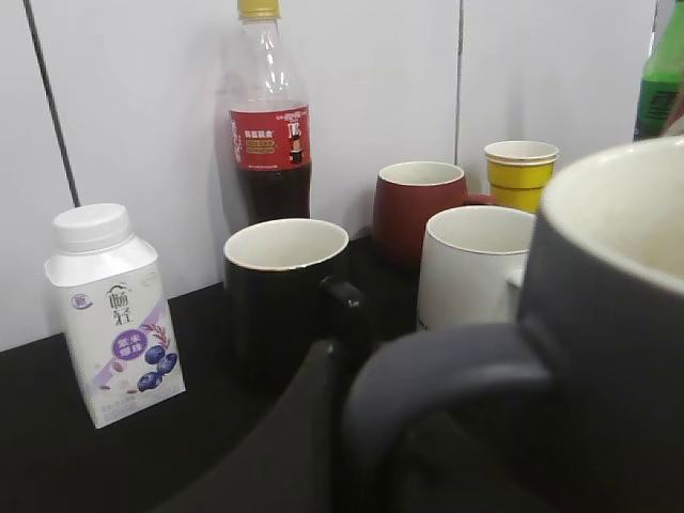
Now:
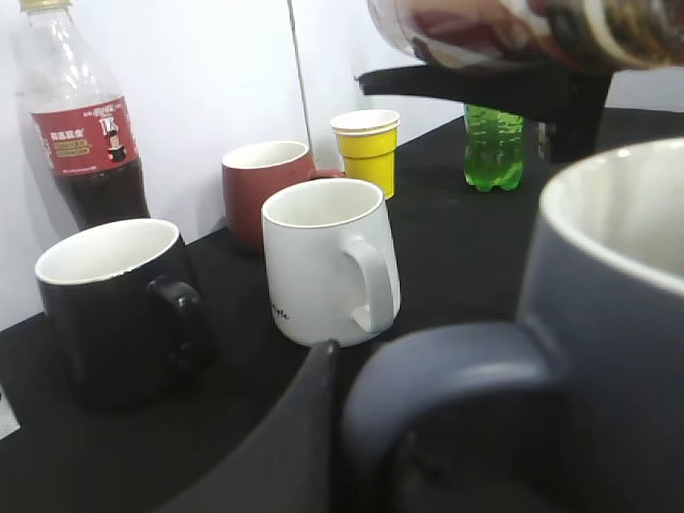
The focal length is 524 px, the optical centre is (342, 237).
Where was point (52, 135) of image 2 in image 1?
[246, 132]
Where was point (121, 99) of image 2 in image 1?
[306, 107]
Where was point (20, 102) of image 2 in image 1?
[219, 99]
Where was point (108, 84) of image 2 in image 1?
[299, 93]
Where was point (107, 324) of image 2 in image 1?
[278, 310]
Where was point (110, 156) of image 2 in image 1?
[290, 158]
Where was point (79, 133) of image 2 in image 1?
[269, 133]
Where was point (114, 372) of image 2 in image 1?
[275, 355]
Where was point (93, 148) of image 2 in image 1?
[278, 148]
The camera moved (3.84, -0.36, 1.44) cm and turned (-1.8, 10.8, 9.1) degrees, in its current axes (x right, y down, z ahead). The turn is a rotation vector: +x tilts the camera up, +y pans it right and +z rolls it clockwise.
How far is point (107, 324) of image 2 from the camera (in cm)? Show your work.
Same point in image 1: (278, 310)
Lens distortion: small
Corrected for the turn = (278, 310) rotated by (1.8, -10.8, -9.1) degrees = (187, 313)
Disparity in x = 187 − 107 = 80 px
Pixels from centre = 187 − 342 = -155 px
Depth = (focal length × move right − pixels from centre × move ahead) / disparity = (524 × 3.84 − (-155) × 1.44) / 80 = (2012.16 − (-223.2)) / 80 = 2235.36 / 80 = 27.9 cm
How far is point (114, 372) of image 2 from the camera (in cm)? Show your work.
Same point in image 1: (275, 355)
Lens distortion: small
Corrected for the turn = (275, 355) rotated by (1.8, -10.8, -9.1) degrees = (191, 360)
Disparity in x = 191 − 114 = 77 px
Pixels from centre = 191 − 342 = -151 px
Depth = (focal length × move right − pixels from centre × move ahead) / disparity = (524 × 3.84 − (-151) × 1.44) / 77 = (2012.16 − (-217.44)) / 77 = 2229.6 / 77 = 29.0 cm
